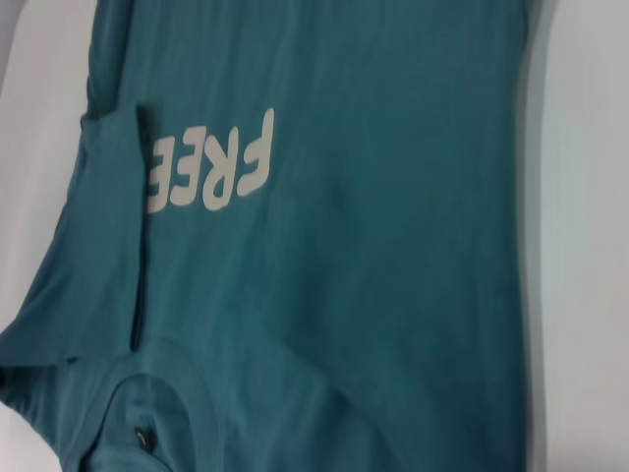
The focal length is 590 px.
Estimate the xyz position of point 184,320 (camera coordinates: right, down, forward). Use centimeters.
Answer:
(-8.3, 5.0, 36.4)

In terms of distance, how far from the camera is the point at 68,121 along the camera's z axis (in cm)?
59.3

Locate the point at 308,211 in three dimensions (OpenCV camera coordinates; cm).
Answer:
(-0.6, -1.3, 29.7)

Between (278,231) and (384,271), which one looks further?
(278,231)

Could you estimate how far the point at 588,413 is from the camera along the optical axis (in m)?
0.191

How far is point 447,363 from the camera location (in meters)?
0.224

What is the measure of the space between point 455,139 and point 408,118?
0.094ft

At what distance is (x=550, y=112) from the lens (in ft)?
0.717

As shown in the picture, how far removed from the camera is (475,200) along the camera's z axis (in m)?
0.230

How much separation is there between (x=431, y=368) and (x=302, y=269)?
0.291ft

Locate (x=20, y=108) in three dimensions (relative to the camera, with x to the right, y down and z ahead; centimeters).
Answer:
(-36.3, -15.7, 72.8)

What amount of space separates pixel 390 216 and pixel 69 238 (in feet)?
1.125

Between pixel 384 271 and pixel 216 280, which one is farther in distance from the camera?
pixel 216 280

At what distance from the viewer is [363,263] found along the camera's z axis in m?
0.265

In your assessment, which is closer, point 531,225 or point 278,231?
point 531,225

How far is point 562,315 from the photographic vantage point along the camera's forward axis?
20.2cm

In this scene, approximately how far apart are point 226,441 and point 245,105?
0.633ft

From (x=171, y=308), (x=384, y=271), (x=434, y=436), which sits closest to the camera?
(x=434, y=436)

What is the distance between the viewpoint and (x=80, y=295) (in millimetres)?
472

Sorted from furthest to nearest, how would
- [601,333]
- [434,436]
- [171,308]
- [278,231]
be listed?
[171,308] > [278,231] > [434,436] > [601,333]

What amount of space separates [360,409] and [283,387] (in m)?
0.050

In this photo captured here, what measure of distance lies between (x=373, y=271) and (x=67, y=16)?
1.866 feet

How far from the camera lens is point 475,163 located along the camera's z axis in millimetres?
234
